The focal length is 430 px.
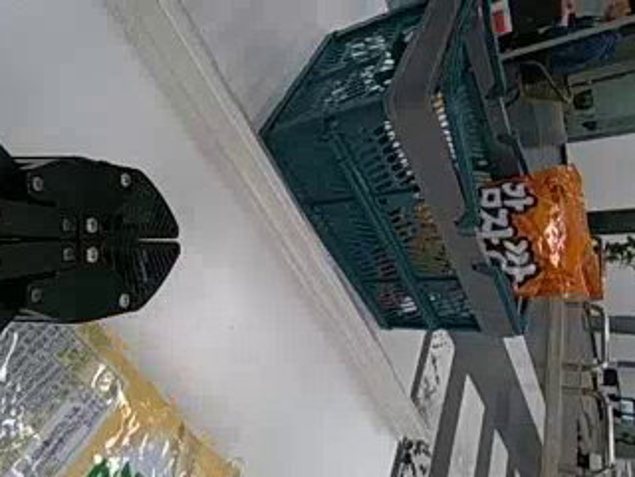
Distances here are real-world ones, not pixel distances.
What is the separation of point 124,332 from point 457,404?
10.215 feet

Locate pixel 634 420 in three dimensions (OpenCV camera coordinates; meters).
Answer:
(7.830, 4.504, 10.693)

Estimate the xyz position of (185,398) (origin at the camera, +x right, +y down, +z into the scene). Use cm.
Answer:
(-9.1, 11.0, 29.5)

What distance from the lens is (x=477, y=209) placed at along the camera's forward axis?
337 millimetres

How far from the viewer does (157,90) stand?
29.0 cm

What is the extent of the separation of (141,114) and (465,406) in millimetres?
3318

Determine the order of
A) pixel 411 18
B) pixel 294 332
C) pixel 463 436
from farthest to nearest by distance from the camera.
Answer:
pixel 463 436 → pixel 411 18 → pixel 294 332

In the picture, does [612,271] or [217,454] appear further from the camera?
[612,271]

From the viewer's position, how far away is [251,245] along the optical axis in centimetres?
35.6

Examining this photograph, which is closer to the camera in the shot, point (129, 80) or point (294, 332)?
point (129, 80)

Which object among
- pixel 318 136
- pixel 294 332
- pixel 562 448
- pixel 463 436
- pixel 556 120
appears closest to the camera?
pixel 318 136

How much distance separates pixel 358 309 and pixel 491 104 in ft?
0.867

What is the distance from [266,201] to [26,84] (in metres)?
0.176

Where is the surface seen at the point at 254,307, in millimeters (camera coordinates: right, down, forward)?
(-52, 57, 356)

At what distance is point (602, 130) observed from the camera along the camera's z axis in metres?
7.714

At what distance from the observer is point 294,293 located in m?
0.399

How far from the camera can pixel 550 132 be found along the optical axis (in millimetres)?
7858

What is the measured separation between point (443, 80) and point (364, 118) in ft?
0.204

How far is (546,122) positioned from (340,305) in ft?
27.747

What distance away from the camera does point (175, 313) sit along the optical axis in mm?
293

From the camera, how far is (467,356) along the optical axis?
3.201m

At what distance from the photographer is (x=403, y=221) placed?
1.269 ft

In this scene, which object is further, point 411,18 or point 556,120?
point 556,120
